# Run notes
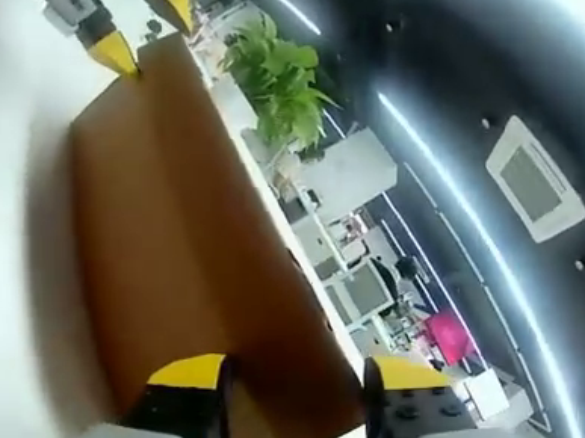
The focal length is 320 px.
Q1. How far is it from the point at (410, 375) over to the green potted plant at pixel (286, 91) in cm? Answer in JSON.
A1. {"result_cm": 73}

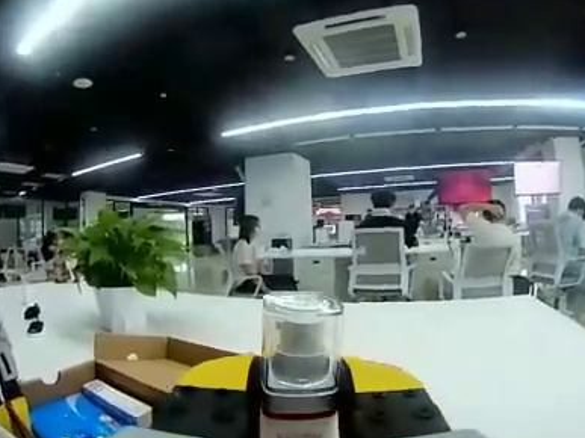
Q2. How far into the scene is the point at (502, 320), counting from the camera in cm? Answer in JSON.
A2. {"result_cm": 67}

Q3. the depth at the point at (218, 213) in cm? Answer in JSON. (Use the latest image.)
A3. {"result_cm": 524}

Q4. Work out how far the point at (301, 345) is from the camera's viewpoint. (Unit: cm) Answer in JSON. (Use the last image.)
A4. {"result_cm": 9}

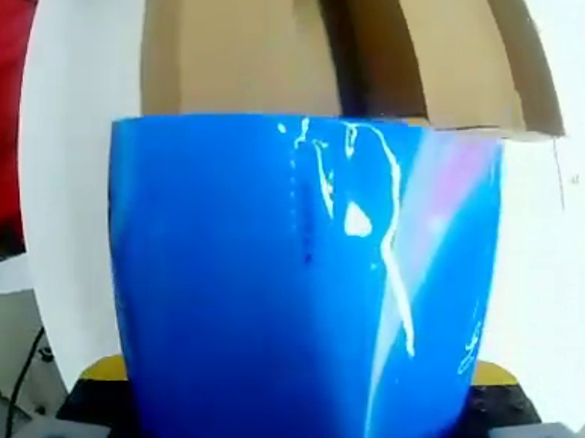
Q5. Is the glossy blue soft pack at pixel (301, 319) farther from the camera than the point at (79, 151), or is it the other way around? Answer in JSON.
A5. {"result": "point at (79, 151)"}

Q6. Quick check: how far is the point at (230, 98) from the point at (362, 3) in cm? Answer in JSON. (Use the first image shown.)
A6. {"result_cm": 331}

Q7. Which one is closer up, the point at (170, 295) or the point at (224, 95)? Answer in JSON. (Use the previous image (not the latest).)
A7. {"result": "point at (170, 295)"}

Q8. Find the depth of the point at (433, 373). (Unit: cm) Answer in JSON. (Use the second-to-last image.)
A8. {"result_cm": 47}

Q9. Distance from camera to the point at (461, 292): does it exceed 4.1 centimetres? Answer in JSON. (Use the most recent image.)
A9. {"result": true}

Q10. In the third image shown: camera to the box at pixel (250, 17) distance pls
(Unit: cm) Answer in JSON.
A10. {"result_cm": 23}

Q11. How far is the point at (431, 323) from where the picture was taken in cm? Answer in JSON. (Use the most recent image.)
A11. {"result_cm": 6}

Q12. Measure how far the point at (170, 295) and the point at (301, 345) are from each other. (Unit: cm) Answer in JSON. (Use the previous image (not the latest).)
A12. {"result_cm": 137}

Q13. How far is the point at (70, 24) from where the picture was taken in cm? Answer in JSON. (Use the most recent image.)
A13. {"result_cm": 21}

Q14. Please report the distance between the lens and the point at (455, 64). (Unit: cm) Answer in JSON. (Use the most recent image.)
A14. {"result_cm": 18}

